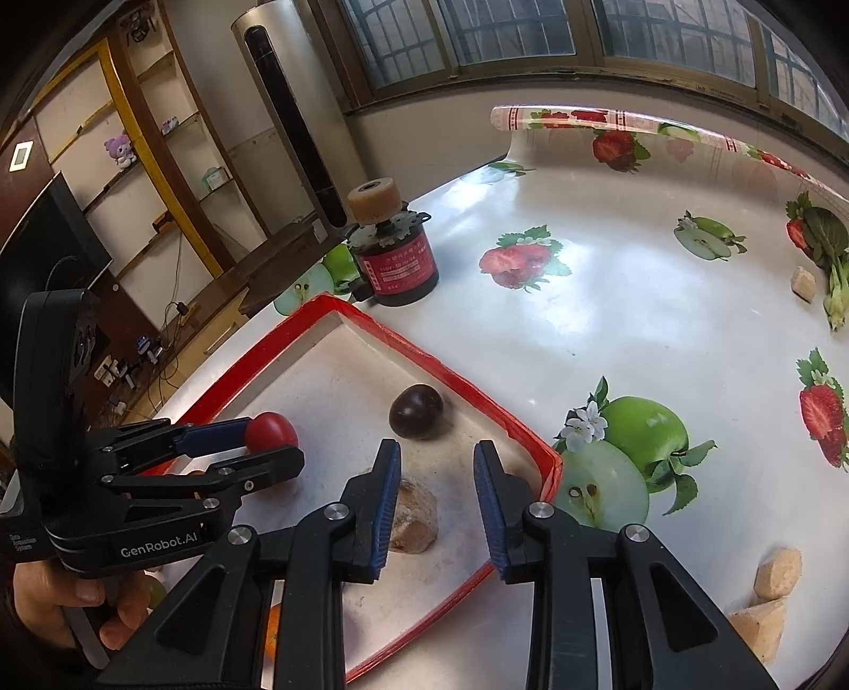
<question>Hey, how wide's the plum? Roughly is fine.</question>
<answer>3 centimeters</answer>
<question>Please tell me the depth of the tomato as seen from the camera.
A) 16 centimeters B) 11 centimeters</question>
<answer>A</answer>
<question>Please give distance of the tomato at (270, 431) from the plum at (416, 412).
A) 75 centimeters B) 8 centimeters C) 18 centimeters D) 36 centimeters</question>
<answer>B</answer>
